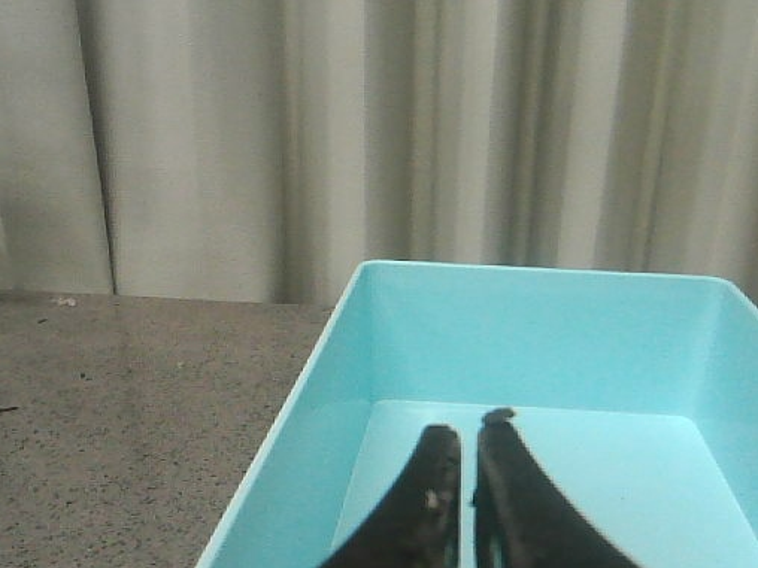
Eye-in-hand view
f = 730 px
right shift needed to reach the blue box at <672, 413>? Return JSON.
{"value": true}

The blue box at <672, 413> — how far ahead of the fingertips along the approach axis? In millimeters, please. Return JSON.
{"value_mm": 343}

